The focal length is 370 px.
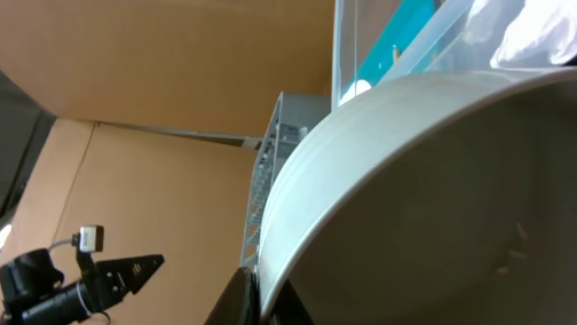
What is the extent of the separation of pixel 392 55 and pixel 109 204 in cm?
99.6

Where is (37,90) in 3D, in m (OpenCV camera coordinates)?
(-0.680, -0.193, 0.945)

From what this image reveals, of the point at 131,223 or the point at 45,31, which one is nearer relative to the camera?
the point at 45,31

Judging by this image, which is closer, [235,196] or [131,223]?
[131,223]

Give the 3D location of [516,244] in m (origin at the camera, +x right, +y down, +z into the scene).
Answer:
(0.087, 0.031, 0.150)

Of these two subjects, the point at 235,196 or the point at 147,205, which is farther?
the point at 235,196

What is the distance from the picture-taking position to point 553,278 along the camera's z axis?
142 mm

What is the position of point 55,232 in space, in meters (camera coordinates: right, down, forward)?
(-0.684, 0.207, 1.041)

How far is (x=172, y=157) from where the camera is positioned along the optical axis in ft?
3.966

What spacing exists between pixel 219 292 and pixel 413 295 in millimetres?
1061

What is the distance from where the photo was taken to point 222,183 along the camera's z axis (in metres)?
1.228

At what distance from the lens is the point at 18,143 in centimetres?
271.7

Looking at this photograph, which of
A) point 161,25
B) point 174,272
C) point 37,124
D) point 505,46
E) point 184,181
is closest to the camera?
point 505,46

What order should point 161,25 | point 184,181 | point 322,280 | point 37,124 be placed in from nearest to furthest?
point 322,280, point 161,25, point 184,181, point 37,124

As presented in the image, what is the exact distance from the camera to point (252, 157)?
1282 mm

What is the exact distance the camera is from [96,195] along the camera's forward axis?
111.3cm

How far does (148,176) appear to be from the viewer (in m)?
1.171

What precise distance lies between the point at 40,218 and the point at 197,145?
513mm

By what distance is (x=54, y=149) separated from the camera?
108.6 centimetres

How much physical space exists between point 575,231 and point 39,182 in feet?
4.078

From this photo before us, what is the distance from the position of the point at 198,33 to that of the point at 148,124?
534 millimetres

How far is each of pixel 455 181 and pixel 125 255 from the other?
112.6 centimetres

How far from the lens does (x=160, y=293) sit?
108.7 cm
